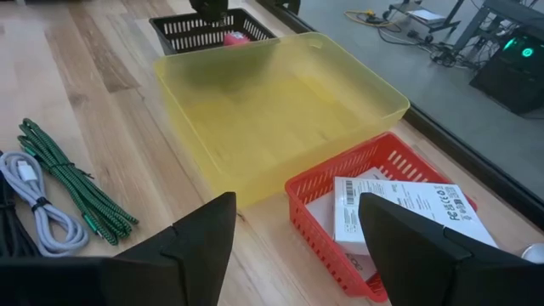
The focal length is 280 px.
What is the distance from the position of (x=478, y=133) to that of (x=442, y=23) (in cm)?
151.4

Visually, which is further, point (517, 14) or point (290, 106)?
point (517, 14)

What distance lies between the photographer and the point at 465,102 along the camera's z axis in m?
2.18

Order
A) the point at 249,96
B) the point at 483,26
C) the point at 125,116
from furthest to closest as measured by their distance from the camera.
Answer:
1. the point at 483,26
2. the point at 249,96
3. the point at 125,116

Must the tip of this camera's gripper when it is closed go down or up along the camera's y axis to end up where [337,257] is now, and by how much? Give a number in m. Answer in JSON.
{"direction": "down", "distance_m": 0.063}

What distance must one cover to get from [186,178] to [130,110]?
12.6 cm

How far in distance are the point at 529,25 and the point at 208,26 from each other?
104.56 inches

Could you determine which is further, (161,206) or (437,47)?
(437,47)

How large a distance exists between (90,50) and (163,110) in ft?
0.56

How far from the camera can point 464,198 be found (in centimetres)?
24.3

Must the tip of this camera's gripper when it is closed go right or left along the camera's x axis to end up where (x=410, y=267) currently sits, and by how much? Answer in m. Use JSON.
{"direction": "right", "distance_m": 0.027}

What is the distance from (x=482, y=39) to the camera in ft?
8.33

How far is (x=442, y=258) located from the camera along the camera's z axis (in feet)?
0.20

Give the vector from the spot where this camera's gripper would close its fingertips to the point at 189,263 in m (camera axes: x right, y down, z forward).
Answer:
(-0.029, 0.006, -0.048)

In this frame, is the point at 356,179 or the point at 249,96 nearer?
the point at 356,179

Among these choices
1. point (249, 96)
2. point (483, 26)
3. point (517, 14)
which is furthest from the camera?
point (483, 26)

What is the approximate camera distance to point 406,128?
0.41 m

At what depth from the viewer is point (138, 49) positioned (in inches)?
16.60

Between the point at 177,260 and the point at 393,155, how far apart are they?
293mm

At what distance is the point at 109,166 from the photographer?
283 millimetres

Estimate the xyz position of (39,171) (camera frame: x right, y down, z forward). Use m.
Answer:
(-0.216, 0.015, 0.254)

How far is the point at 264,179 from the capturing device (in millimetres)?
246

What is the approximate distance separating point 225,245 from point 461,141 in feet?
1.33

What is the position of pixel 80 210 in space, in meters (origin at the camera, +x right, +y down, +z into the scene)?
(-0.174, 0.050, 0.248)

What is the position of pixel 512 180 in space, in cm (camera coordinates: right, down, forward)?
(30.5, 3.3, 34.7)

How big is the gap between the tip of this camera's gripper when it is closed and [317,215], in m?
0.16

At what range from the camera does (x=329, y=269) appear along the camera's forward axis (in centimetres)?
24.5
